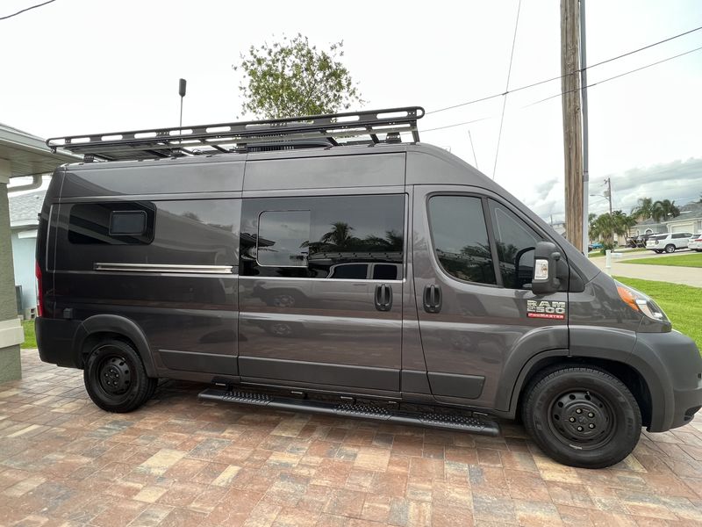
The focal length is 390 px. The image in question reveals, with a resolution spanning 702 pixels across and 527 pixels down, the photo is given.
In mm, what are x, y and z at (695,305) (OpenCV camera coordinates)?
(8231, 996, 9305)

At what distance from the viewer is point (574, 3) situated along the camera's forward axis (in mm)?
5531

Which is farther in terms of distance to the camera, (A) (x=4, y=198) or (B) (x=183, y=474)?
(A) (x=4, y=198)

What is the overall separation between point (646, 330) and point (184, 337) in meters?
3.78

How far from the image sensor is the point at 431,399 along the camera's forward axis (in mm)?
3129

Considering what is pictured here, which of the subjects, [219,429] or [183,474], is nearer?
[183,474]

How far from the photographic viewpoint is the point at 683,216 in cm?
6216

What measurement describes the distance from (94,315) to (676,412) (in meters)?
5.05

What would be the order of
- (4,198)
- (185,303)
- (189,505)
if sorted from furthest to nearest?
(4,198) > (185,303) > (189,505)

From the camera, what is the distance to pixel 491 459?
10.1 feet

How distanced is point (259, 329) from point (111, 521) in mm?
1603

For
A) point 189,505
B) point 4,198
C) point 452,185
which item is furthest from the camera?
point 4,198

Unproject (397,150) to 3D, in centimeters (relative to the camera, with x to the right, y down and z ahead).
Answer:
(39, -93, 322)

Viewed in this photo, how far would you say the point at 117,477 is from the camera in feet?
9.41

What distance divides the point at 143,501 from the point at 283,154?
2.84m

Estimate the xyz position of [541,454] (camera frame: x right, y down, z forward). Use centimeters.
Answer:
(154, 154, 315)

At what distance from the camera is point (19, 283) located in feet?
49.3

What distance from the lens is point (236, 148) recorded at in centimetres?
395

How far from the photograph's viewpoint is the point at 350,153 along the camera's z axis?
3332 millimetres

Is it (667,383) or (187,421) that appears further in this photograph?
(187,421)

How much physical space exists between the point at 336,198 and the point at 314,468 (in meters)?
2.13

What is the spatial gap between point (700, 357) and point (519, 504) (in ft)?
5.60

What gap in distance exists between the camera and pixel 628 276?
16516mm
